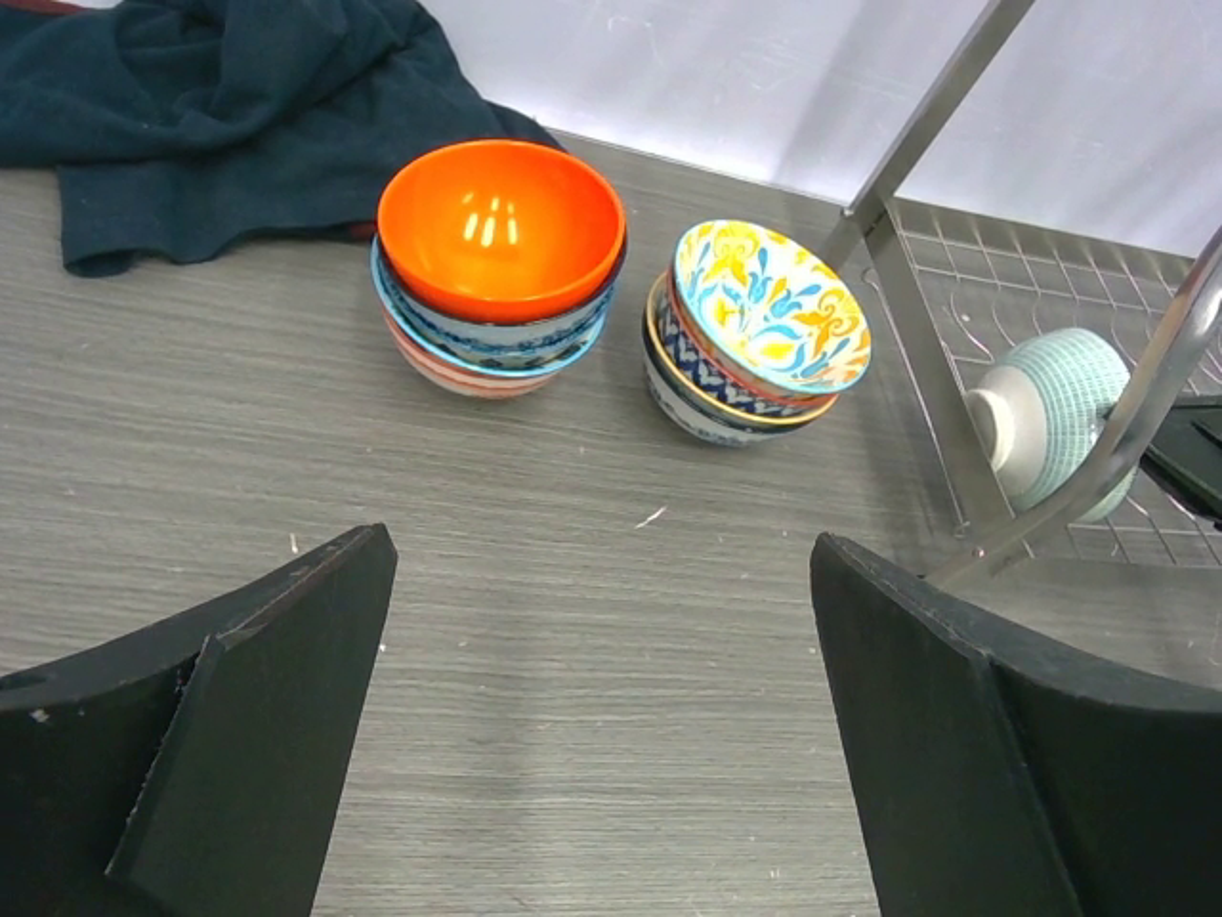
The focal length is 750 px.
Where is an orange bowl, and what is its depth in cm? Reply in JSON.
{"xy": [503, 230], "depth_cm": 37.0}
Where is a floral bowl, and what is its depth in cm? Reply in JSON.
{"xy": [770, 310], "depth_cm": 45.2}
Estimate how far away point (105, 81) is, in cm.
42.1
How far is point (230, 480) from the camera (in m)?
0.363
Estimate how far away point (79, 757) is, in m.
0.062
